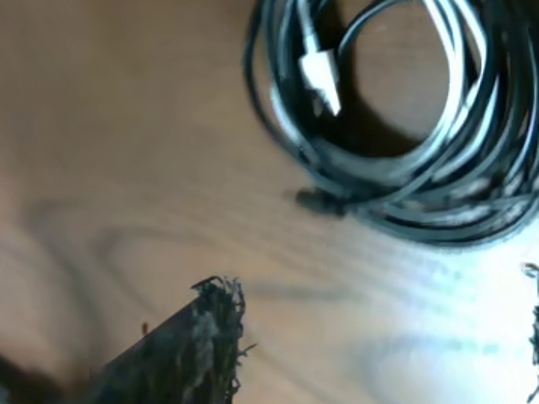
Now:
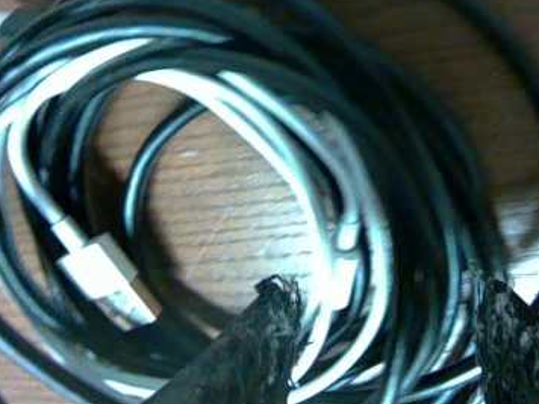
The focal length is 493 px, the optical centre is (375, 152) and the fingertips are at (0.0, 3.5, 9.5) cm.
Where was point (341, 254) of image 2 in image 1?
[465, 105]
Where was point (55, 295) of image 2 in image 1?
[289, 79]
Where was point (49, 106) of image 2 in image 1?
out of view
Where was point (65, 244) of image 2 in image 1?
[307, 48]
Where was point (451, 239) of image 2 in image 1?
[533, 126]
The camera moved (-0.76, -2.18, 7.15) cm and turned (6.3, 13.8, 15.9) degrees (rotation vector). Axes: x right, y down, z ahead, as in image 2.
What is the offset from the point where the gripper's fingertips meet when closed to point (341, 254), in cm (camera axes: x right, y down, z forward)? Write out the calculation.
Match in image 1: (465, 105)
Lens distortion: small
Without the rotation = (465, 105) rotated by (-6.3, -13.8, -15.9) degrees = (338, 153)
Parallax in y = 153 - 254 = -101 px
Pixels from centre = 153 - 152 = 1 px
Depth = (focal length * move down - pixels from centre * move ahead) / parallax = (493 * (-2.18) - 1 * 7.15) / (-101) = (-1074.74 - 7.15) / (-101) = -1081.89 / (-101) = 10.7 cm
Right of the camera = (x - centre x) * depth / focal length = (341 - 375) * 10.7 / 493 = -0.7 cm
Down from the camera = (y - centre y) * depth / focal length = (254 - 152) * 10.7 / 493 = 2.2 cm
Offset = (right, down, depth) - fingertips = (-0.7, 2.2, 10.7) - (0.0, 3.5, 9.5) = (-0.7, -1.3, 1.2) cm
Between the fingers? no
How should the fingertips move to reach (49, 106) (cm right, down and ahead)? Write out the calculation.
Match in image 1: out of view, so can't triangulate
Depth by eye: about 11.4 cm
Right of the camera = (x - centre x) * depth / focal length = (49 - 375) * 11.4 / 493 = -7.5 cm
Down from the camera = (y - centre y) * depth / focal length = (106 - 152) * 11.4 / 493 = -1.1 cm
Offset = (right, down, depth) - fingertips = (-7.5, -1.1, 11.4) - (0.0, 3.5, 9.5) = (-7.5, -4.6, 1.9) cm
Between the fingers? no
